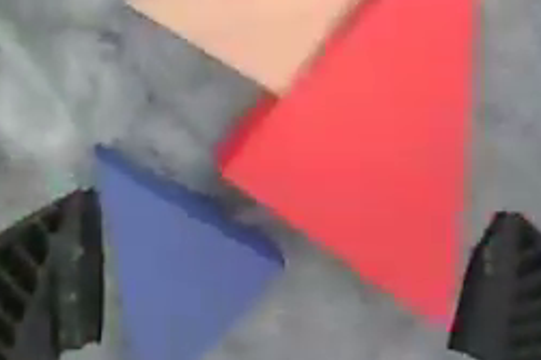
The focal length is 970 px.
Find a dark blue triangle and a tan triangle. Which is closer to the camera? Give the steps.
Dark blue triangle: at (192, 268), depth ≈ 20.2 cm
Tan triangle: at (261, 20), depth ≈ 17.9 cm
Compare the depths: 17.9 < 20.2
Answer: tan triangle
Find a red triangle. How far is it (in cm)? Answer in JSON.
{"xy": [356, 158], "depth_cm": 19.3}
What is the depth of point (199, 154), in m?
0.201
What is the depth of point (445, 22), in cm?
18.1
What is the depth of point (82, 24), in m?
0.185
